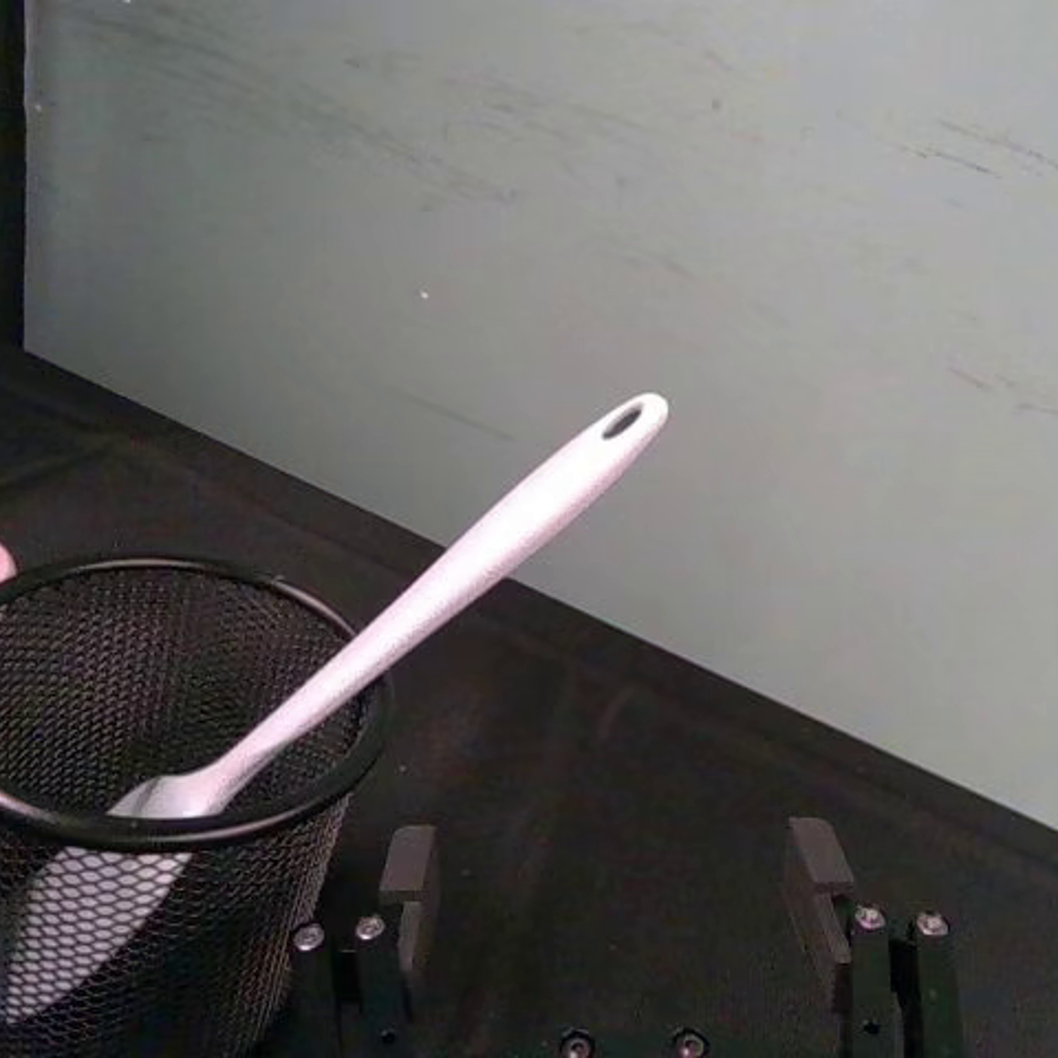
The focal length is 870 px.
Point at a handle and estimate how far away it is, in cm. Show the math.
Pixel: (580, 472)
Edges: (212, 787), (664, 400)
Span in pixels = sqrt((664 - 212)**2 + (787 - 400)**2) = 595 px
Actual span ~ 12.8 cm
Distance from the camera = focal length * actual span / span in pixels = 870 * 12.8 / 595 = 18.7 cm
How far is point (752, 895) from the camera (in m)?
0.31
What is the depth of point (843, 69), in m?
0.59
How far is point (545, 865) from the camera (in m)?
0.29
